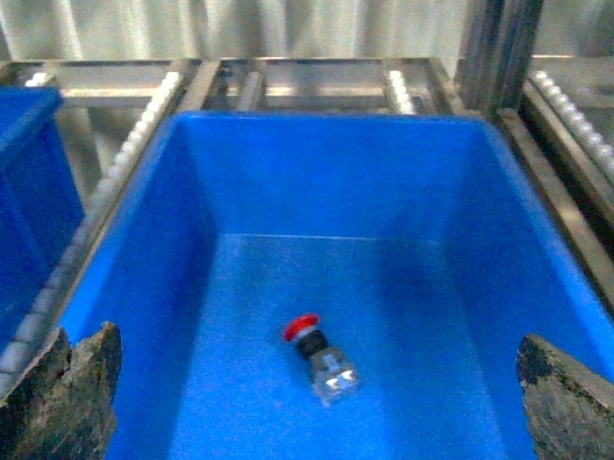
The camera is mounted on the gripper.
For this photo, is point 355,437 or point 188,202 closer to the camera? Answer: point 355,437
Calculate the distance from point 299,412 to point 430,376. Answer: 0.129 m
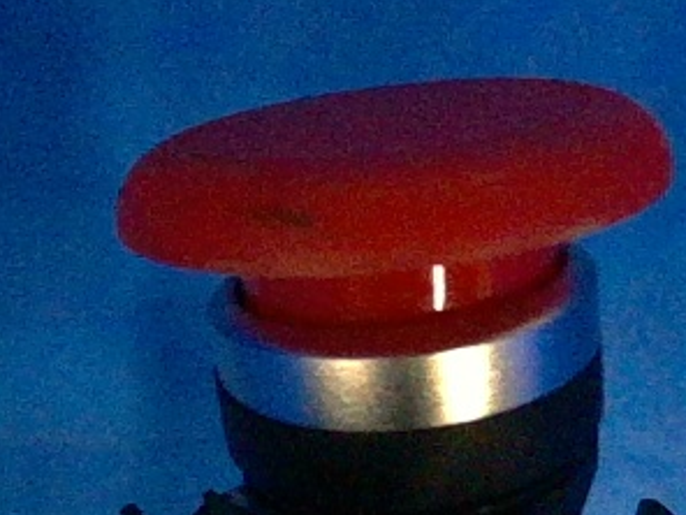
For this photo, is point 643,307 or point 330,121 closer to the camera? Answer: point 330,121
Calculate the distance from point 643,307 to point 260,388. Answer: 0.137 m
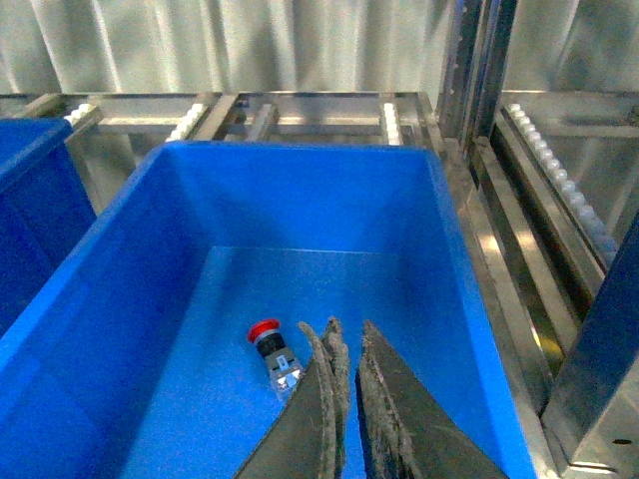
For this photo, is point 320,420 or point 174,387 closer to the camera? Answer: point 320,420
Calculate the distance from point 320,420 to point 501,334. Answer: 0.485 m
